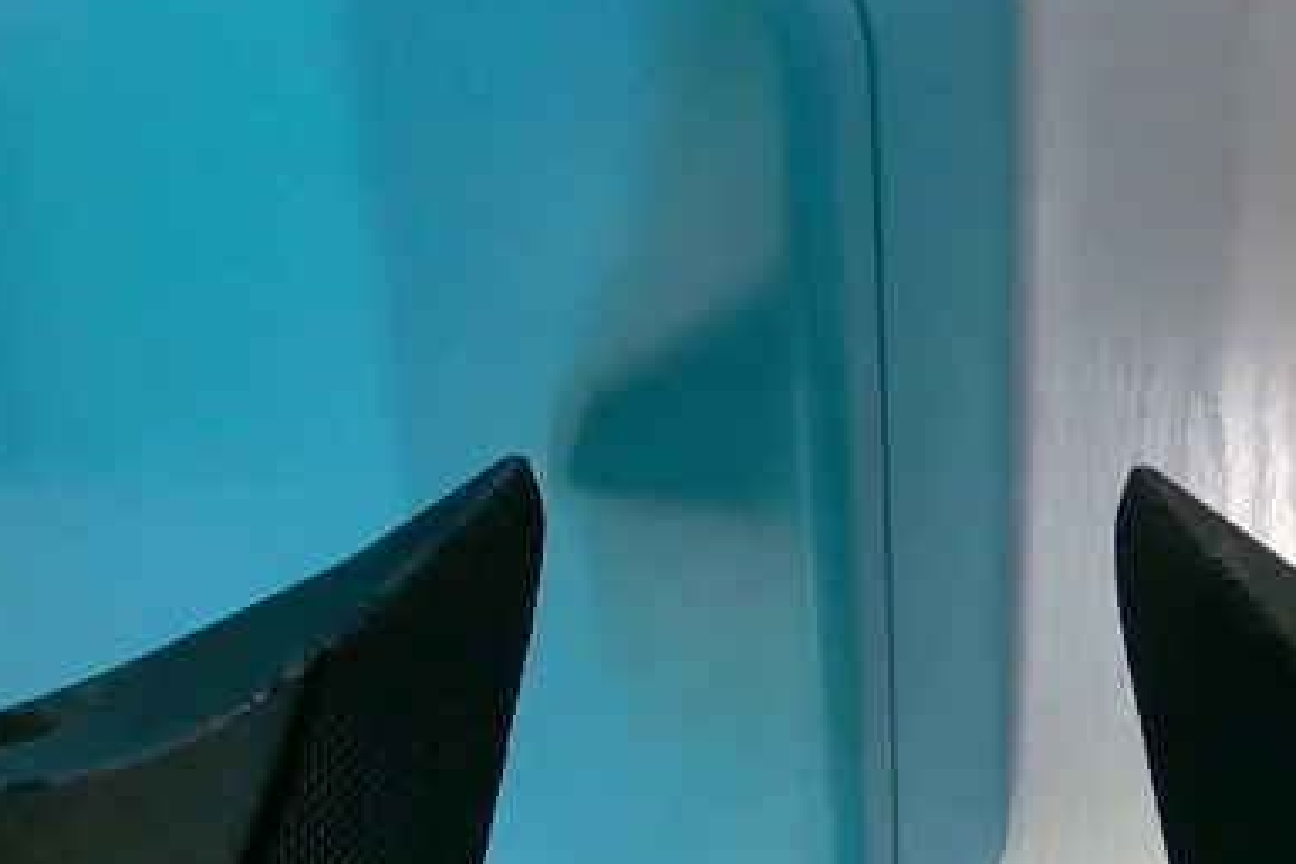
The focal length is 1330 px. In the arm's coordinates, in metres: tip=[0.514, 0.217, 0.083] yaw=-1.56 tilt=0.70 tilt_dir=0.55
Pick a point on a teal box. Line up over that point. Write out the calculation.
Teal box: pixel (210, 217)
Where the gripper would land: (823, 496)
Gap right in the image ~ -0.081 m
Gap up in the image ~ 0.027 m
Image right, in the arm's axes = (cos(yaw), sin(yaw)) = (cos(-1.56), sin(-1.56)) = (0.011, -1.000)
Image up, in the arm's axes = (-sin(yaw), cos(yaw)) = (1.000, 0.011)
Move = gap right * image right + gap up * image up = -0.081 * (0.011, -1.000) + 0.027 * (1.000, 0.011) = (0.026, 0.081) m
Goal = tip + move = (0.514, 0.217) + (0.026, 0.081) = (0.540, 0.298) m
Distance to move = sqrt(0.026**2 + 0.081**2) = 0.085 m
Lined up before the move (within 0.02 m)? 0.085 >= 0.02, so no
